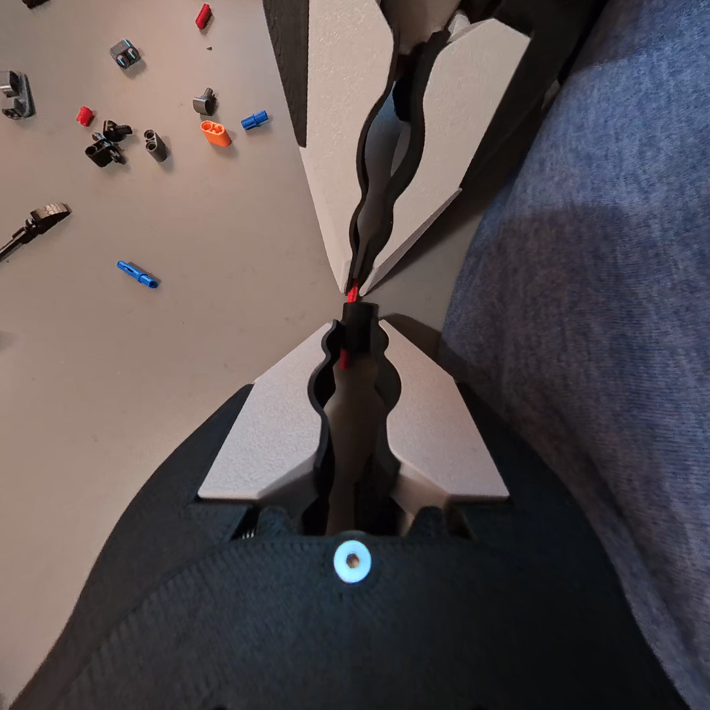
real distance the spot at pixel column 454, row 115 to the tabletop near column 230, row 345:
13.6 centimetres
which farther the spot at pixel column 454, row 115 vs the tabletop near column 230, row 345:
the tabletop near column 230, row 345
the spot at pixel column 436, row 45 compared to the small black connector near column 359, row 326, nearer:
the spot at pixel column 436, row 45
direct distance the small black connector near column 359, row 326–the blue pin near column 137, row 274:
12.4 centimetres
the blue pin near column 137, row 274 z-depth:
16.2 centimetres
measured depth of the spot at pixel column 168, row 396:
15.4 centimetres
